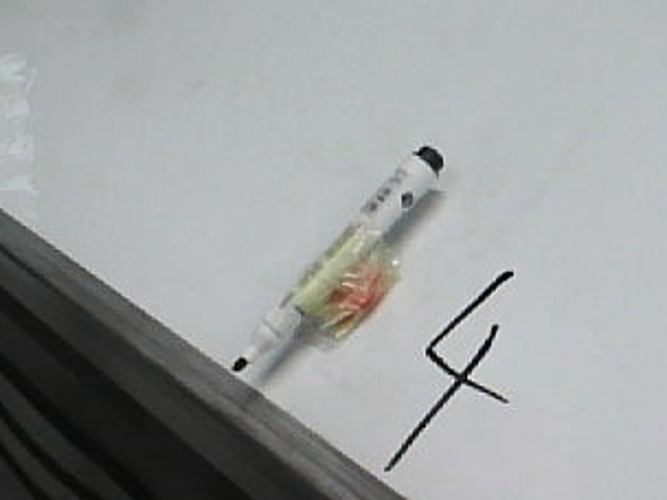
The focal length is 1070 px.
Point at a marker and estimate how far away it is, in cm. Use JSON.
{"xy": [415, 178], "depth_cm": 46.4}
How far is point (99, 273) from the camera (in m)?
0.592
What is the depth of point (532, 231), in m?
0.446
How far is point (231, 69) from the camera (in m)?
0.621
